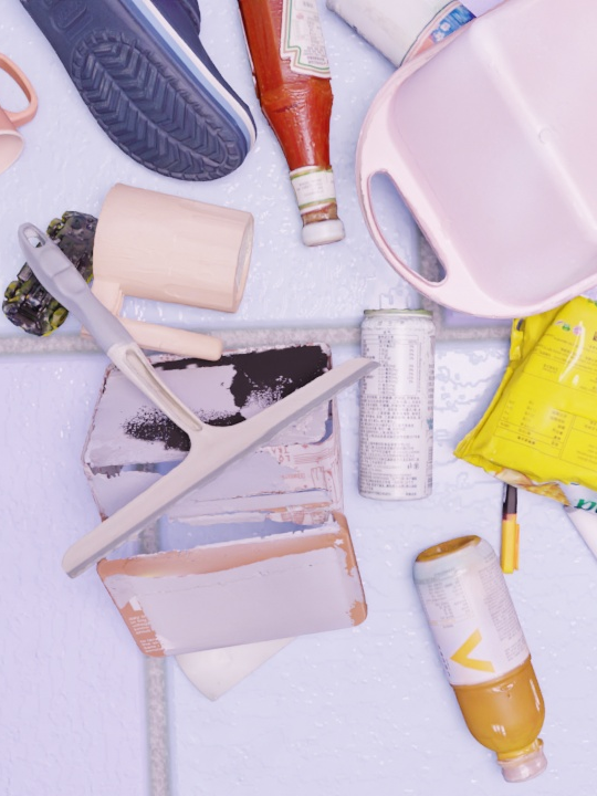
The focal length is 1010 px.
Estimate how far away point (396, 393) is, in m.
0.76
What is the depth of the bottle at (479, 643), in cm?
78.9
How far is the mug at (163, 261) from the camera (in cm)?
76.3
